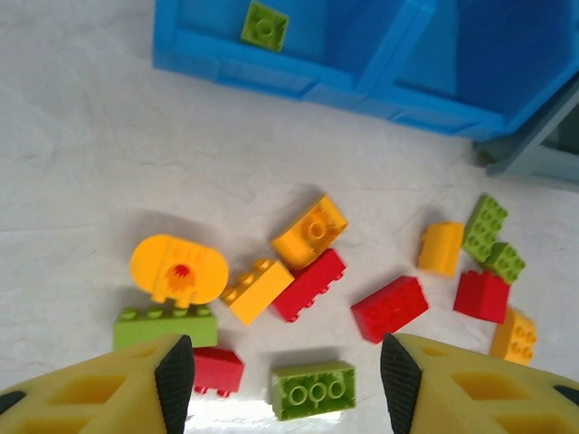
After rotating the image 180 degrees, would the loose legos be shown higher than the green brick at (313, 389)?
No.
Suppose the image were accidentally flipped left-to-right. On which side of centre would the loose legos then be, left or right?
Left.
Which word, left or right, makes 'the loose legos is not to the ___ of the gripper' false from the camera's view?
Right.
Were the photo printed and hung upside down on a wall, which of the green brick at (313, 389) or the loose legos would be seen nearer the floor?
The loose legos.
